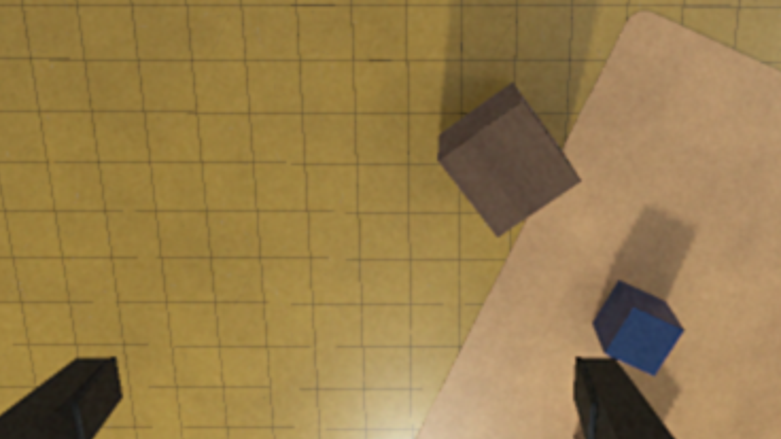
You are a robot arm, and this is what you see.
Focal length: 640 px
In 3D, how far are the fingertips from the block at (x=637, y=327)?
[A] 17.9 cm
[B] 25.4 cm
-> B
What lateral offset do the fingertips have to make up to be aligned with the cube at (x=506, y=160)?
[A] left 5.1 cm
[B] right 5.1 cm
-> B
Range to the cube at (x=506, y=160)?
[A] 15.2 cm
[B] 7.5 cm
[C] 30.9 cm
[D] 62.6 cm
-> C
